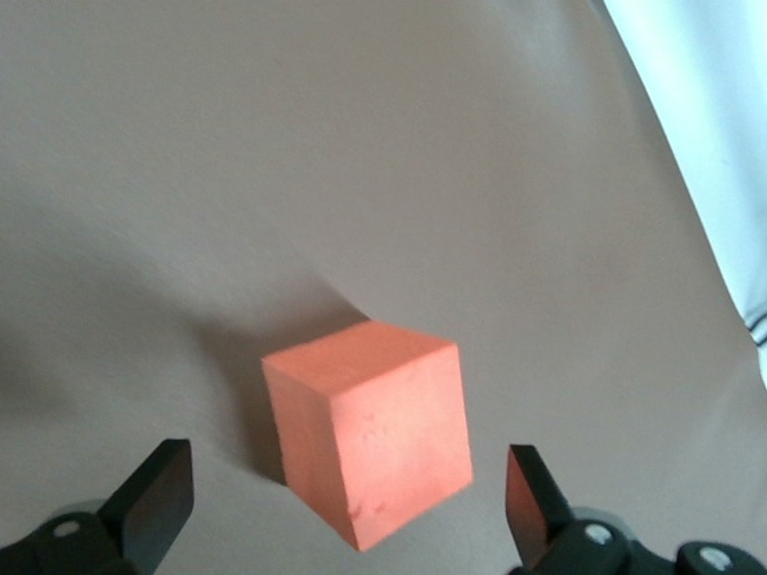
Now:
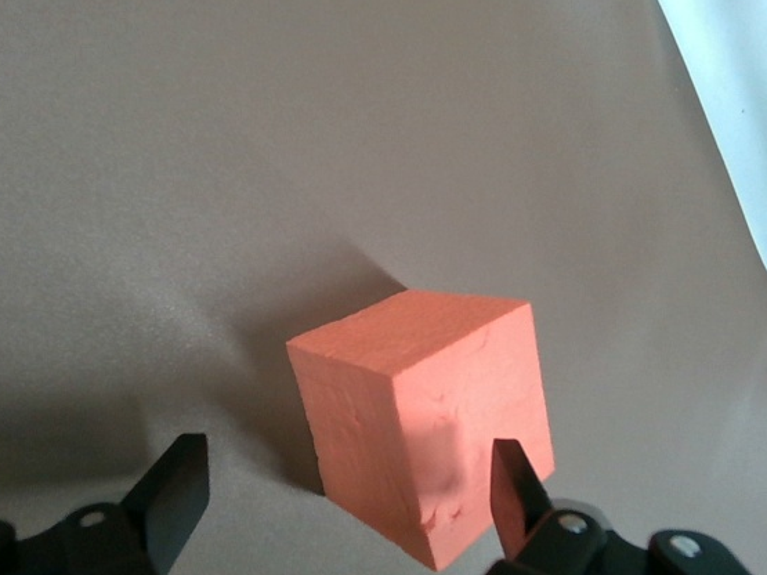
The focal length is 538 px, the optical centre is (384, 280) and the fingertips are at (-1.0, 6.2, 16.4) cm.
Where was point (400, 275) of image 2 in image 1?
[365, 308]
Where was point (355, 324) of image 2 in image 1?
[319, 348]
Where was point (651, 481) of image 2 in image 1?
[599, 499]
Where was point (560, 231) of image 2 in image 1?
[520, 274]
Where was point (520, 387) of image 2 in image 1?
[444, 412]
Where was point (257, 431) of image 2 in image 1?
[235, 429]
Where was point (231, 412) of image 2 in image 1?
[213, 413]
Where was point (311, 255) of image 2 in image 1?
[289, 289]
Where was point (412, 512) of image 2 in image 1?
[342, 504]
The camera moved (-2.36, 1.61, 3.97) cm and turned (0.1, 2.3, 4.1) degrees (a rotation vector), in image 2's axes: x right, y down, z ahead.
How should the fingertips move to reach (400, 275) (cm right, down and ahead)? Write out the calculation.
Same point in image 1: (365, 308)
Lens distortion: small
Without the rotation = (365, 308) rotated by (-0.1, -2.3, -4.1) degrees = (345, 311)
Parallax in x = 345 - 400 = -55 px
Pixels from centre = 345 - 384 = -39 px
Depth = (focal length · move right - pixels from centre · move ahead) / parallax = (538 · (-2.36) - (-39) · 3.97) / (-55) = (-1269.68 - (-154.83)) / (-55) = -1114.85 / (-55) = 20.3 cm
Right of the camera = (x - centre x) · depth / focal length = (400 - 384) · 20.3 / 538 = 0.6 cm
Down from the camera = (y - centre y) · depth / focal length = (275 - 280) · 20.3 / 538 = -0.2 cm
From the fingertips = (right, down, depth) - fingertips = (0.6, -0.2, 20.3) - (-1.0, 6.2, 16.4) = (1.6, -6.4, 3.9) cm
Between the fingers? no
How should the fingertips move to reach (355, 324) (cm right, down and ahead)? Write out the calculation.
Same point in image 1: (319, 348)
Lens distortion: small
Without the rotation = (319, 348) rotated by (-0.1, -2.3, -4.1) degrees = (302, 355)
Parallax in x = 302 - 355 = -53 px
Pixels from centre = 302 - 384 = -82 px
Depth = (focal length · move right - pixels from centre · move ahead) / parallax = (538 · (-2.36) - (-82) · 3.97) / (-53) = (-1269.68 - (-325.54)) / (-53) = -944.14 / (-53) = 17.8 cm
Right of the camera = (x - centre x) · depth / focal length = (355 - 384) · 17.8 / 538 = -1.0 cm
Down from the camera = (y - centre y) · depth / focal length = (324 - 280) · 17.8 / 538 = 1.5 cm
From the fingertips = (right, down, depth) - fingertips = (-1.0, 1.5, 17.8) - (-1.0, 6.2, 16.4) = (0.0, -4.7, 1.4) cm
Between the fingers? no
